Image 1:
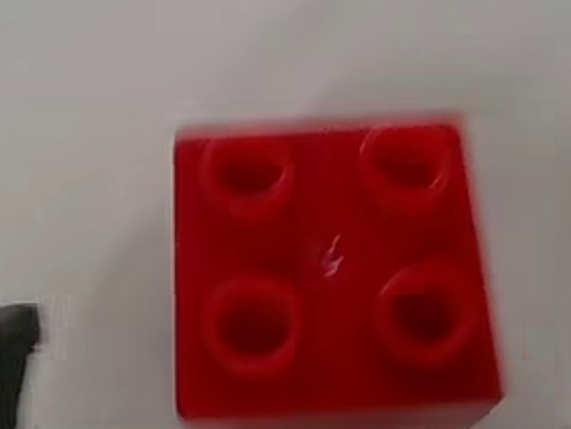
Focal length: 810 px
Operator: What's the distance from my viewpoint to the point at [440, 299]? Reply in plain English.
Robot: In this image, the depth of the point at [440, 299] is roughly 3.4 inches.
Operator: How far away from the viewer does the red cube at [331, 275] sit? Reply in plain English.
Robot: Judging by eye, the red cube at [331, 275] is 3.6 inches from the camera.
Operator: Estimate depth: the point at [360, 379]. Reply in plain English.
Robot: The distance from the camera to the point at [360, 379] is 3.4 inches.
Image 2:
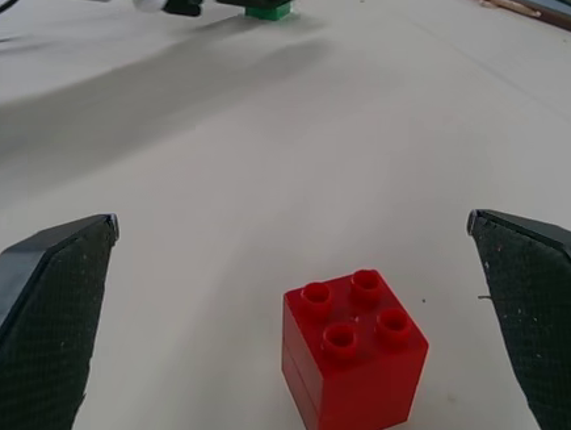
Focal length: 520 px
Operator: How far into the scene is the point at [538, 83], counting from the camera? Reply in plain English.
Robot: The camera sees the point at [538, 83] at a depth of 14.4 inches.
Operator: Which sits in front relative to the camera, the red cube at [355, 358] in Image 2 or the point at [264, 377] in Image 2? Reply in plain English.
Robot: Of the two, the red cube at [355, 358] in Image 2 and the point at [264, 377] in Image 2, the one nearest the camera is the red cube at [355, 358] in Image 2.
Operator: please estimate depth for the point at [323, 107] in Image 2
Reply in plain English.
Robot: The camera is separated from the point at [323, 107] in Image 2 by 12.9 inches.
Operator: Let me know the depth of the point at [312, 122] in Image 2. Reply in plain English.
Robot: Seen from the camera, the point at [312, 122] in Image 2 lies at a depth of 12.2 inches.
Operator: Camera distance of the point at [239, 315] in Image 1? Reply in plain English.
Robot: In camera coordinates, the point at [239, 315] in Image 1 has a depth of 3.5 inches.
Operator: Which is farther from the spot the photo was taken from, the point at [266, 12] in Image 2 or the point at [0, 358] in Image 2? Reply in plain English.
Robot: Looking at the point at [266, 12] in Image 2 and the point at [0, 358] in Image 2, the one further back is the point at [266, 12] in Image 2.
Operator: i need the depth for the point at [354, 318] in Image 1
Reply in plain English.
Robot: The z-distance from the camera to the point at [354, 318] in Image 1 is 3.5 inches.
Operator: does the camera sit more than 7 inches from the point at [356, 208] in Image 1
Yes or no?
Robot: No.
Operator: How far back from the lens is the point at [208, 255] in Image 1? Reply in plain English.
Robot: The point at [208, 255] in Image 1 is at a depth of 3.6 inches.
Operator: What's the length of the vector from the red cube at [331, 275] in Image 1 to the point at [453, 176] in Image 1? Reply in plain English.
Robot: As the crow flies, the red cube at [331, 275] in Image 1 to the point at [453, 176] in Image 1 is 0.7 inches.
